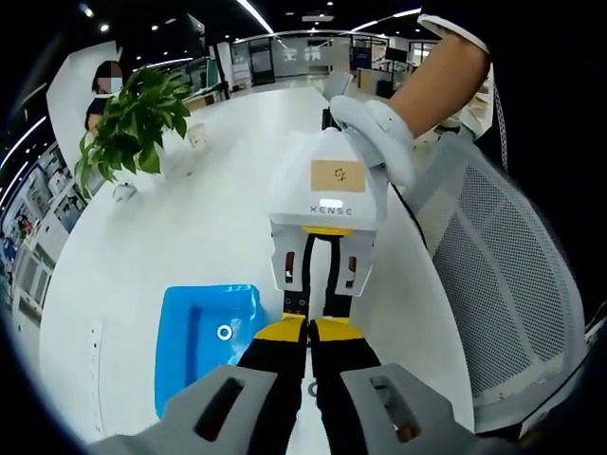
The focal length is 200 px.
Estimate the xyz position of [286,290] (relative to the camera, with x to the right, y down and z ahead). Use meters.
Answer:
(-0.018, 0.053, 0.166)

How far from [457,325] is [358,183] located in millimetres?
312

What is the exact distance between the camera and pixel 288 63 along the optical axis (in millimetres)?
4118

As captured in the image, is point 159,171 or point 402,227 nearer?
point 402,227

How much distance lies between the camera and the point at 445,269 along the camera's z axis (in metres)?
0.28

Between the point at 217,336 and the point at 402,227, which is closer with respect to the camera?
the point at 217,336

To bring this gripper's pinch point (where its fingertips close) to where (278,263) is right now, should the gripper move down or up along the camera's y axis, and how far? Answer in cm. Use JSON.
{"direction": "up", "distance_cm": 3.0}

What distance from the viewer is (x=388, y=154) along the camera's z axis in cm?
8.8

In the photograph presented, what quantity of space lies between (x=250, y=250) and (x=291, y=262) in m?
0.15

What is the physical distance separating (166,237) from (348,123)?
37.9cm

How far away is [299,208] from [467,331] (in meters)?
0.32

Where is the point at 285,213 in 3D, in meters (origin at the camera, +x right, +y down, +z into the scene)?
(-0.010, -0.007, 0.094)

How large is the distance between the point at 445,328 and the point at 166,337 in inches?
13.11

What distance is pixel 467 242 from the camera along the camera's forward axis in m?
0.24

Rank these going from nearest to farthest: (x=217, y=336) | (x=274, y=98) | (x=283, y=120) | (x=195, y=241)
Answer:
(x=217, y=336) < (x=195, y=241) < (x=283, y=120) < (x=274, y=98)

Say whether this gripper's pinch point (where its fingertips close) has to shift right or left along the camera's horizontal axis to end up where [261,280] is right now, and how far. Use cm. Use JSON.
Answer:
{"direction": "left", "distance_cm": 6.6}

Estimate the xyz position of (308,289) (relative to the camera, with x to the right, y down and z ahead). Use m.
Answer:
(0.000, 0.053, 0.168)

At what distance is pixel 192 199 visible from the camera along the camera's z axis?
0.39 meters

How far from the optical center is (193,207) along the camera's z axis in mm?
370

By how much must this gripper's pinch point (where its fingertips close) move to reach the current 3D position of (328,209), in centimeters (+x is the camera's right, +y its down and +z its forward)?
(0.6, -6.7, -2.6)

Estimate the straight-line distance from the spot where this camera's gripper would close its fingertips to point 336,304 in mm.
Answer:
52

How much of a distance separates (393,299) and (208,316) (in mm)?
236

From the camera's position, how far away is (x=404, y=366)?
0.546ft

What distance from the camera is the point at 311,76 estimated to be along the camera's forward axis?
436.6 centimetres

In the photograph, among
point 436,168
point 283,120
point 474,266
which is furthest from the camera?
point 283,120

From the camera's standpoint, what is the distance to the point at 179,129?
1.345ft

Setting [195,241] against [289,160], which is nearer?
[289,160]
